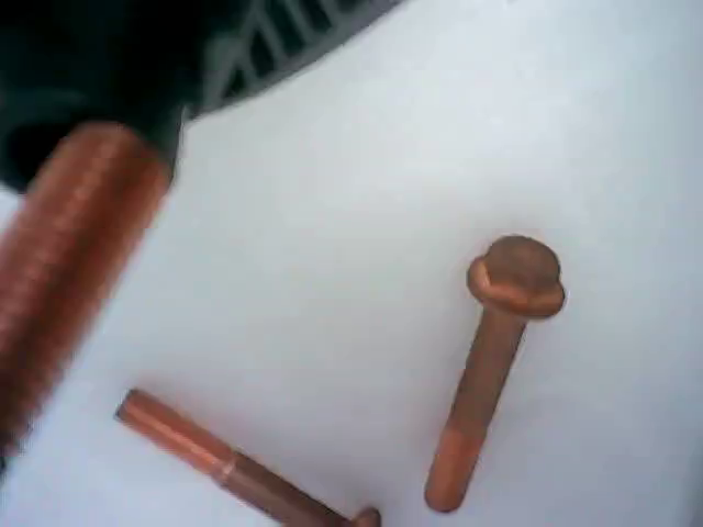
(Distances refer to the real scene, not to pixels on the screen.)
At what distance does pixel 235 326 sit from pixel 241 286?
1.4 centimetres

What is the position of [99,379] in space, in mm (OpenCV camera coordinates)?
(-79, 40, 161)

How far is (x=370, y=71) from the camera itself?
116 millimetres

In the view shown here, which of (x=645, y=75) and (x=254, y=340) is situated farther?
(x=254, y=340)

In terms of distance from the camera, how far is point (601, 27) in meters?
0.104

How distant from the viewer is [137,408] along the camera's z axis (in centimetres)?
16.0

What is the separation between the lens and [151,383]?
6.38 inches

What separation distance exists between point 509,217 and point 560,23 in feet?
0.158

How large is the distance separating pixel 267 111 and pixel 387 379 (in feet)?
0.292

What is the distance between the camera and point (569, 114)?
11.6 cm

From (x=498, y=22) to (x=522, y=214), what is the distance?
4.9 cm

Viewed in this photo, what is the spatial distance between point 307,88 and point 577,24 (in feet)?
0.197

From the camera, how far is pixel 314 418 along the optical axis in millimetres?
162

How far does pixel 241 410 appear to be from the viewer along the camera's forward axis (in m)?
0.163

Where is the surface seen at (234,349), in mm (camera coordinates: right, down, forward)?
(-35, 30, 157)

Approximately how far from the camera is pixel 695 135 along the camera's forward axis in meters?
0.115

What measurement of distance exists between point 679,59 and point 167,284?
0.142 meters

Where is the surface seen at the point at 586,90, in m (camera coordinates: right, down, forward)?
(0.054, -0.037, 0.112)

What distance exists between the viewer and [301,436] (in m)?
0.164

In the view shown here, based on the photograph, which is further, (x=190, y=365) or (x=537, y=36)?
(x=190, y=365)
